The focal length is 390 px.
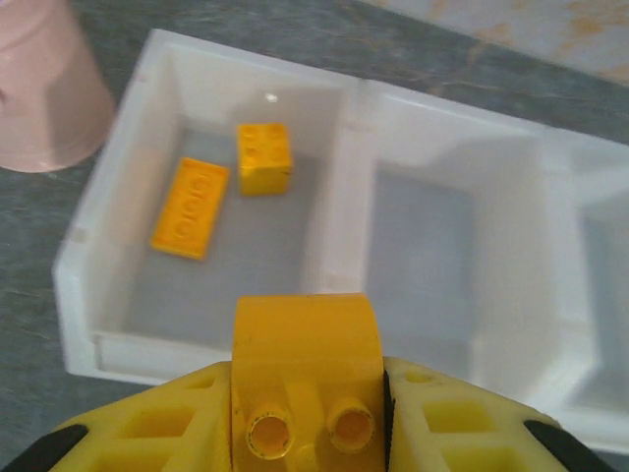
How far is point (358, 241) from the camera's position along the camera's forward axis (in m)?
0.186

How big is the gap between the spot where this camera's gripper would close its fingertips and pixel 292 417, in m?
0.016

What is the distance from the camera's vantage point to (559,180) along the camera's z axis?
0.730 feet

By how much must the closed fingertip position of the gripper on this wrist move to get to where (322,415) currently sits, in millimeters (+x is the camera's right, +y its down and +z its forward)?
(2, 2, -15)

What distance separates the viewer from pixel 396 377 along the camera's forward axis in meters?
0.080

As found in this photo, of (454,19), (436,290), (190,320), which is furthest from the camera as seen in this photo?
(454,19)

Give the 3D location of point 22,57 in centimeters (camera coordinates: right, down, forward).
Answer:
(-13.5, -8.4, 18.0)

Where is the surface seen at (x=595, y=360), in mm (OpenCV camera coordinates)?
(140, 61, 188)

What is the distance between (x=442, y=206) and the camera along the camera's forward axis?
293mm

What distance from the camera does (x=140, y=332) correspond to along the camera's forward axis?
0.740 feet

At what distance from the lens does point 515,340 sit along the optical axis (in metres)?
0.222

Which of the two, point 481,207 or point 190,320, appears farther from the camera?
point 481,207

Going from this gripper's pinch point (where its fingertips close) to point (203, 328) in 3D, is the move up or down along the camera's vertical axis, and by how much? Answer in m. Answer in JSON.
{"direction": "down", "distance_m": 0.021}

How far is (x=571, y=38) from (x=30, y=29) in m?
0.459

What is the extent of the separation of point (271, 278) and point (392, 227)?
9.6 centimetres

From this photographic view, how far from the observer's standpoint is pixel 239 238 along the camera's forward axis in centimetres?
25.7

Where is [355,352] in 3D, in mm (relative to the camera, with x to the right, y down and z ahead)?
(10, 24, 81)

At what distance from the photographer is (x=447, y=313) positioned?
0.264 metres

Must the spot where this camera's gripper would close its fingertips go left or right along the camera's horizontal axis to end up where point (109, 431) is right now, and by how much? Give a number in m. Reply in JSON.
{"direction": "left", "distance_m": 0.034}

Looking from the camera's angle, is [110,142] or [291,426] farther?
[110,142]

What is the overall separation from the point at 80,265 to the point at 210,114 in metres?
0.135

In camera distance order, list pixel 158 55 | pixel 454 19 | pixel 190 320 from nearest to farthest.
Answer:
1. pixel 158 55
2. pixel 190 320
3. pixel 454 19

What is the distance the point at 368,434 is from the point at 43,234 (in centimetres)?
24.2

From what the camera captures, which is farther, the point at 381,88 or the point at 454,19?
the point at 454,19

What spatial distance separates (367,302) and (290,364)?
0.078 ft

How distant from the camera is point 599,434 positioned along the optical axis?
218mm

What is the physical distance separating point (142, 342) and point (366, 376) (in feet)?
0.466
